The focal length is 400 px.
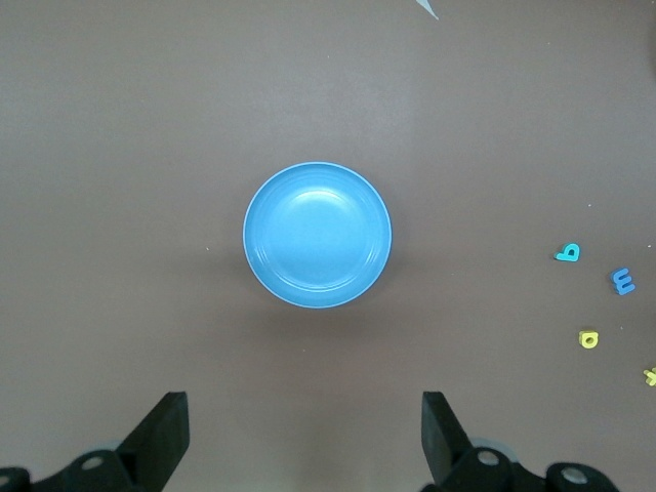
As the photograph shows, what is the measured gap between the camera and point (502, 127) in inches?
20.91

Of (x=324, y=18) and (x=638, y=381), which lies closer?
(x=324, y=18)

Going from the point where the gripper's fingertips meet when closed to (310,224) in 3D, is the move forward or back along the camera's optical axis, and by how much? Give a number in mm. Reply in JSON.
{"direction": "forward", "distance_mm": 382}

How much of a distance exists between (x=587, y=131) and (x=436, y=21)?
253mm

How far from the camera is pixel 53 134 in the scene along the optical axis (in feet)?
1.714

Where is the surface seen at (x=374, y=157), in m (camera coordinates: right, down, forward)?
(0.059, -0.126, 0.536)

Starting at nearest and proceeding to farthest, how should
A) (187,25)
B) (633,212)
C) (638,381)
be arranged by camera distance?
(187,25)
(633,212)
(638,381)

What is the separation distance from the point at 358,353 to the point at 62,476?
1.671 ft

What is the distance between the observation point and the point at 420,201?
0.548 m

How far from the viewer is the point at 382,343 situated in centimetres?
58.6

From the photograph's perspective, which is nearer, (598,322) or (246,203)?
(246,203)

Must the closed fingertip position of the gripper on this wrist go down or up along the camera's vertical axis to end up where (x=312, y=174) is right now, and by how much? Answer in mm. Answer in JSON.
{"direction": "up", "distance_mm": 163}

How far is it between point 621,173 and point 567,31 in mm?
205

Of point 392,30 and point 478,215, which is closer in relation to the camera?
point 392,30

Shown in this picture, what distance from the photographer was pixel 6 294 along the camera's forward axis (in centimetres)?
56.3

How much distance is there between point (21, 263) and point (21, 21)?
31.6cm

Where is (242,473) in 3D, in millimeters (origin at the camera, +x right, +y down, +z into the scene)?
(-141, 353, 625)

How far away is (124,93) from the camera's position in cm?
51.5

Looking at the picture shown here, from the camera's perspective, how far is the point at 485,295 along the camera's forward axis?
0.575 m

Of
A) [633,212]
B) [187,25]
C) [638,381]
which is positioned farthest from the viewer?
[638,381]

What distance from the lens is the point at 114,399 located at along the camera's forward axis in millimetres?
597

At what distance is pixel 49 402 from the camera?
0.596 meters

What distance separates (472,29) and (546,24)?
98 millimetres

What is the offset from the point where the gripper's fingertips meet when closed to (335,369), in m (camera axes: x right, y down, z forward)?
(0.017, 0.115, 0.428)

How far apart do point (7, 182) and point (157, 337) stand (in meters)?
0.290

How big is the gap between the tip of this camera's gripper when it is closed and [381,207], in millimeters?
389

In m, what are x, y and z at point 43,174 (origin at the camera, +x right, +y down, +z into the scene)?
(-0.389, -0.102, 0.532)
